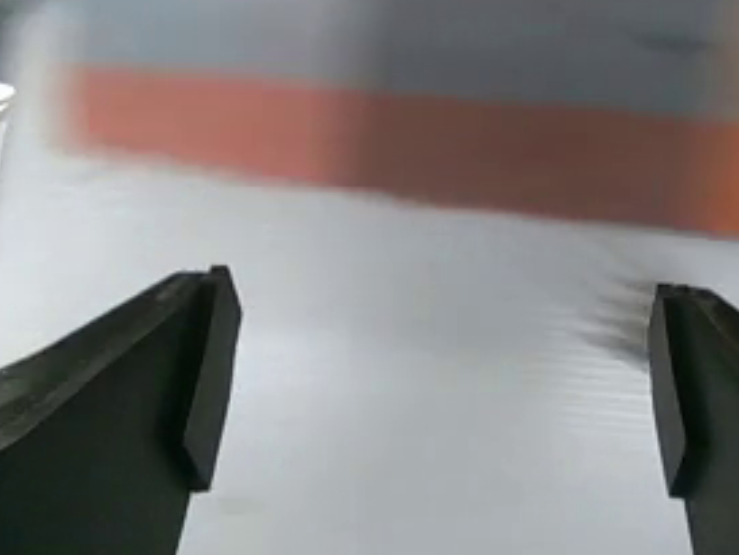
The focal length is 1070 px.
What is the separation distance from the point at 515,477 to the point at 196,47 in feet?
0.525

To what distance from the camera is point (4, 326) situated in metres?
0.303

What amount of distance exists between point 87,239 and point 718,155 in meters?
0.174

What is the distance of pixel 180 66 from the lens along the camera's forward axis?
273 mm

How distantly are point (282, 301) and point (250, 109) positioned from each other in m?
0.058

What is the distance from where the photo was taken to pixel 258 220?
297 mm

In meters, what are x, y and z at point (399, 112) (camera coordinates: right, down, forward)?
(0.008, -0.044, 0.279)

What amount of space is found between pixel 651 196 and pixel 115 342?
20.2 centimetres

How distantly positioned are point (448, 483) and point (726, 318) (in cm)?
21.4

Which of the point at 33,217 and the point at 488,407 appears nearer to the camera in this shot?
the point at 33,217

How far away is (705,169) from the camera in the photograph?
0.287m

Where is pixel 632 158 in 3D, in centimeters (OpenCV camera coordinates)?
(7.2, -3.3, 28.5)

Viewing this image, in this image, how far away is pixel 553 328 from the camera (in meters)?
0.313

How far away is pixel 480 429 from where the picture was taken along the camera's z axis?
32.3 centimetres

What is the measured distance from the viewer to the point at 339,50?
273mm

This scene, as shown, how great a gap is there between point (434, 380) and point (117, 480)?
0.670 feet

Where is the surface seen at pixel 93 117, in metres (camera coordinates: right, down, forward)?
(-0.070, -0.041, 0.278)

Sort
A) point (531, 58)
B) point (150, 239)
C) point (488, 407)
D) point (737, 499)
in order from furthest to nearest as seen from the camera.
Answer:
point (488, 407)
point (150, 239)
point (531, 58)
point (737, 499)

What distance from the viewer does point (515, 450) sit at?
12.86 inches

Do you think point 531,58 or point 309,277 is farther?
point 309,277

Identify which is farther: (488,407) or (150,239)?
(488,407)

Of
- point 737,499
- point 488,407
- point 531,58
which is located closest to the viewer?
point 737,499

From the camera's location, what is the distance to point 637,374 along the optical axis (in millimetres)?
320
